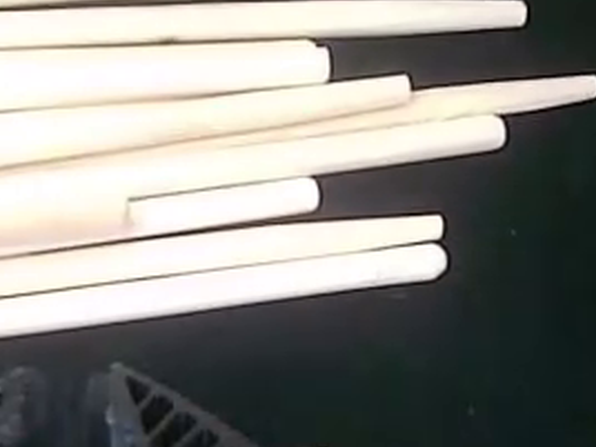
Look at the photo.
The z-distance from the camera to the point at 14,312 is 5.9 in.
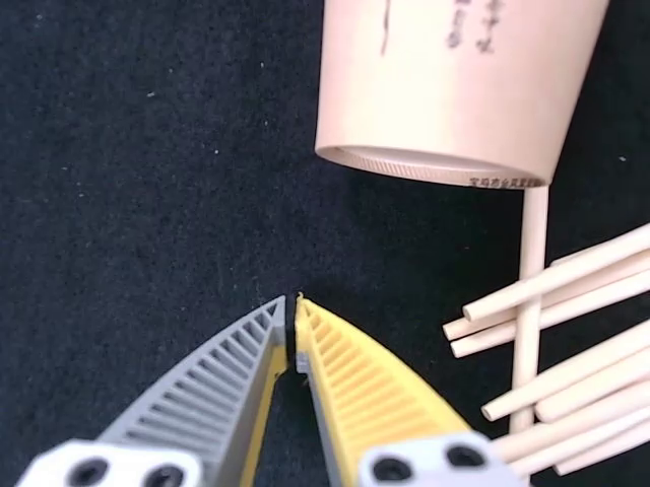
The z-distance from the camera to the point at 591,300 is 5.6 in.
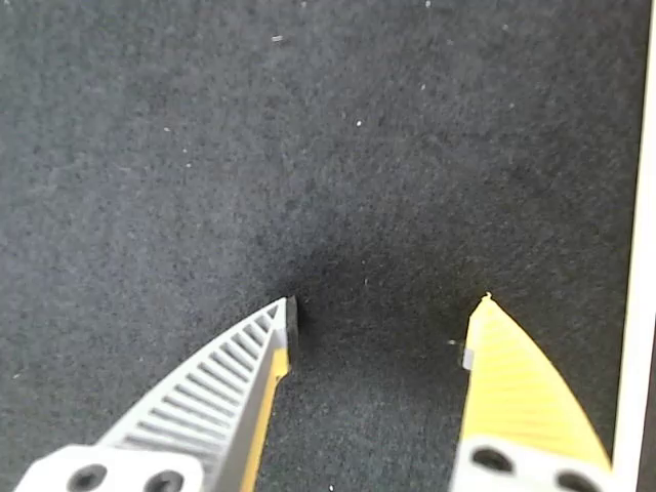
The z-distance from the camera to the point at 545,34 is 5.3 in.
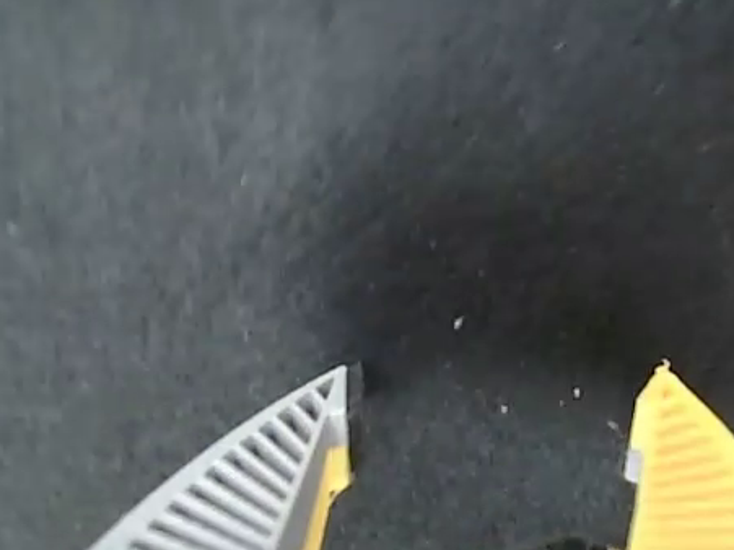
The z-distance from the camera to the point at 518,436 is 6.1 in.
